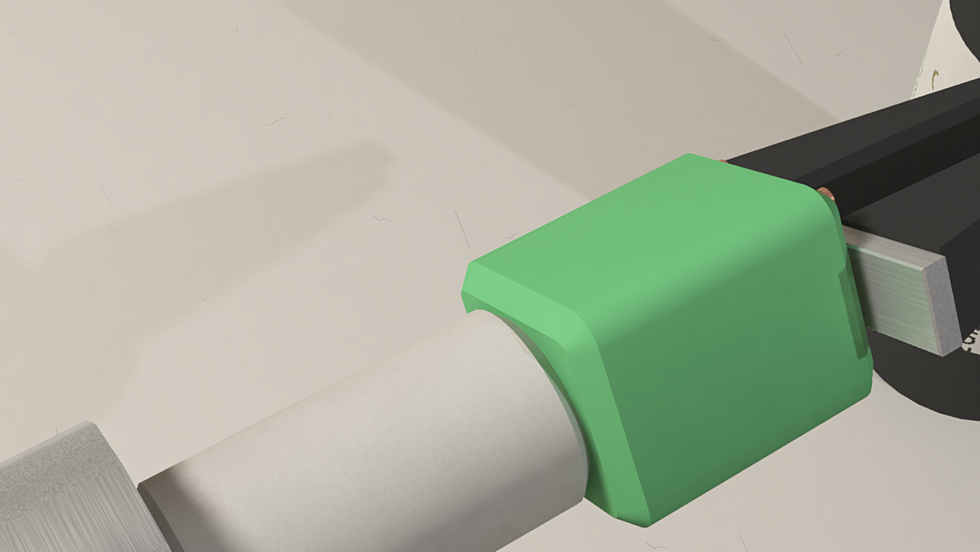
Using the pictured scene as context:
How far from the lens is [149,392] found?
54.7 cm

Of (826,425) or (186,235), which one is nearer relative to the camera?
(826,425)

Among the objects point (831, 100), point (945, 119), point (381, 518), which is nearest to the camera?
point (381, 518)

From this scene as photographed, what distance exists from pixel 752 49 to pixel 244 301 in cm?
24.1

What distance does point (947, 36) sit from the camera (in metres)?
0.445

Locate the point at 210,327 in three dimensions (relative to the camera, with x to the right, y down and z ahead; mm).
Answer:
(-103, 19, 563)

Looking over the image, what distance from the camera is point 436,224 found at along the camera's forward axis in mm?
592

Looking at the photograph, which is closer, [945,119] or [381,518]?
[381,518]

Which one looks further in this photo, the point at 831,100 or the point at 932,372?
the point at 831,100

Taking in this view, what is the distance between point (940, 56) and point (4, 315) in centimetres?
34.2

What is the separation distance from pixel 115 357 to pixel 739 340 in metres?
0.325

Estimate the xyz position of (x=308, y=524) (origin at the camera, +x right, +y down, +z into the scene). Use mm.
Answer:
(-31, 43, 263)

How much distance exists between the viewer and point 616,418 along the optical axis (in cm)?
27.9

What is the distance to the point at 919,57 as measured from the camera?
64.5cm

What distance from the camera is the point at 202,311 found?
22.33 inches

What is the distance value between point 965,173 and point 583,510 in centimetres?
23.8

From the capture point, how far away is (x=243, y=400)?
545mm

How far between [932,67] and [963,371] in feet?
0.379

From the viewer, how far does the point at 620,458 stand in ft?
0.927

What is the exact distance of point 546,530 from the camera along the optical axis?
0.515m

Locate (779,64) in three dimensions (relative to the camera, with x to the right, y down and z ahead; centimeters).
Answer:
(12.1, -8.9, 64.3)

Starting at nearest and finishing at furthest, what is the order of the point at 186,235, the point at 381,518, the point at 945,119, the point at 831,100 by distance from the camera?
the point at 381,518
the point at 945,119
the point at 186,235
the point at 831,100

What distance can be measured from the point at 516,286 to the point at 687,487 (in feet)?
0.165
